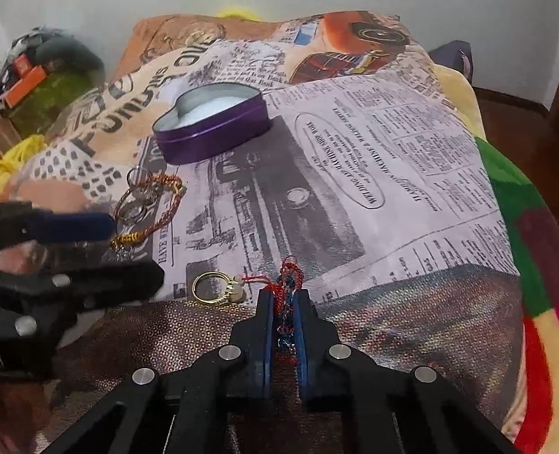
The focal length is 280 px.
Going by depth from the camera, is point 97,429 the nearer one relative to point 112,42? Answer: yes
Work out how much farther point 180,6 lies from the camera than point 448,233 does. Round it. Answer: That's about 89 cm.
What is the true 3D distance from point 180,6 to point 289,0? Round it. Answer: It's about 56 cm.
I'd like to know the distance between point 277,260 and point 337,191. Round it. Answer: About 6 cm, straight-line.
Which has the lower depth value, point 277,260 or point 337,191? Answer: Point 277,260.
